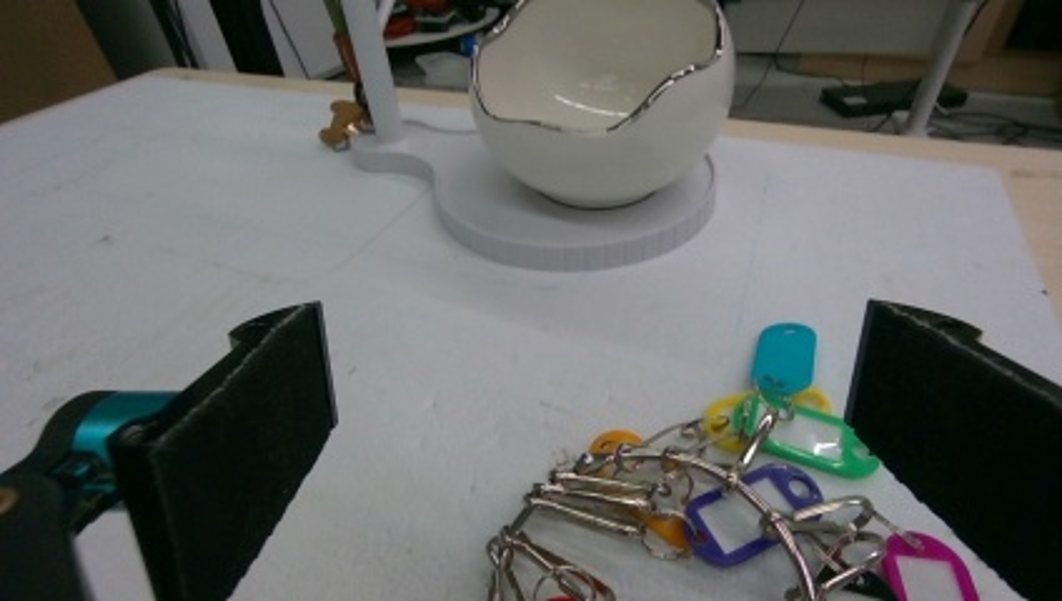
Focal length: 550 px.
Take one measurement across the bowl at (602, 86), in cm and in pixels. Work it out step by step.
Physical size ≈ 12.3 cm
Edge pixels: (472, 103), (727, 103)
Size in the image = 727 - 472 = 255 px
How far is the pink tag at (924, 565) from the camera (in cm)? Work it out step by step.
Physical size ≈ 2.3 cm
Edge pixels: (882, 565), (965, 565)
Size in the image = 965 - 882 = 83 px
Distance from the camera = focal length · physical size / size in the image = 550 · 2.3 / 83 = 15.2 cm
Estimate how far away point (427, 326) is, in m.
0.253
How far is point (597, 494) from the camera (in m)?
0.169
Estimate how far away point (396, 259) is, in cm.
29.6
